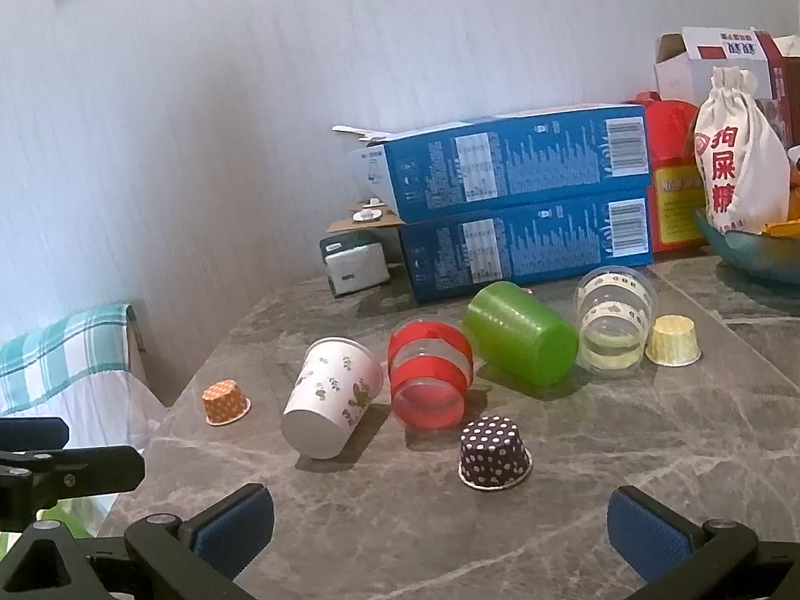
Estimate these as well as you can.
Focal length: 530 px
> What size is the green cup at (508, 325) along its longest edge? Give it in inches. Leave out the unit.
3.9
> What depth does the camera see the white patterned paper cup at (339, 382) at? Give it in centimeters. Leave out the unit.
39.5
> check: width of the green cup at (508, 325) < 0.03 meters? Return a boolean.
False
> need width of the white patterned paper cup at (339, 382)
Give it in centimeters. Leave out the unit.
5.8
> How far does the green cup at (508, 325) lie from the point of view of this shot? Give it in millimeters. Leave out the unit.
417
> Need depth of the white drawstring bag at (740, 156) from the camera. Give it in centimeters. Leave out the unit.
45.5
